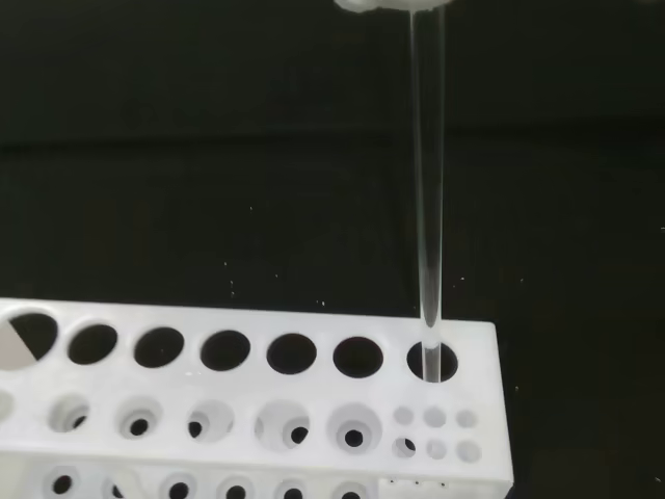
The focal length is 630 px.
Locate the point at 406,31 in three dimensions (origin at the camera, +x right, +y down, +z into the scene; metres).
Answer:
(0.066, -0.204, 0.595)

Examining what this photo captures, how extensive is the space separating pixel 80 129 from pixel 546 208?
1.167ft

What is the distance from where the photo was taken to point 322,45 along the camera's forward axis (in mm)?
578

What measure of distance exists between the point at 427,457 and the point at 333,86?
1.211ft

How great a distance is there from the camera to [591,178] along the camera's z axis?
1.526 feet

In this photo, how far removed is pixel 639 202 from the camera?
1.476 ft

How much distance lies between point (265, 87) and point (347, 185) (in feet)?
0.444

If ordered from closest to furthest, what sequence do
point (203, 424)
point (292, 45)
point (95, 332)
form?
1. point (203, 424)
2. point (95, 332)
3. point (292, 45)

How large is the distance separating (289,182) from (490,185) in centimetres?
14.6

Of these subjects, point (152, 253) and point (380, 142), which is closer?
point (152, 253)

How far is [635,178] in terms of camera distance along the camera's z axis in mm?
465

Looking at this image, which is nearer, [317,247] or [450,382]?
[450,382]

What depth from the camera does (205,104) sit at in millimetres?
521

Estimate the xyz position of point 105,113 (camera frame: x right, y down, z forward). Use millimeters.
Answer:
(-184, -110, 511)

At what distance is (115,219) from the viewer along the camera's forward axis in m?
0.437

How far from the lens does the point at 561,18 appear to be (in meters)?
0.608

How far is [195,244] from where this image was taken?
0.423 meters

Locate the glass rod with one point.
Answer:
(428,208)
